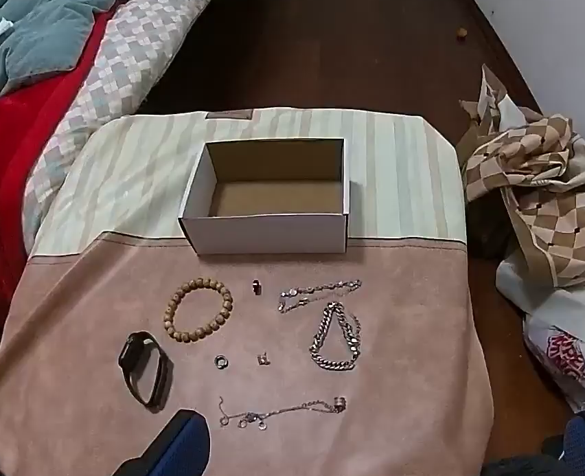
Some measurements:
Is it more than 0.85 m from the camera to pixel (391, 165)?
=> No.
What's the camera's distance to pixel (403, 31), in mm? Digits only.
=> 1674
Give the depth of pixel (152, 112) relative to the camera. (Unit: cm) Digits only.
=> 143.3
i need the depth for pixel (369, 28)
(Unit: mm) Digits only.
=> 1699
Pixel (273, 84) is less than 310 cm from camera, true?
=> Yes.
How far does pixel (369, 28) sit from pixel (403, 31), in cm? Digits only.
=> 14.7
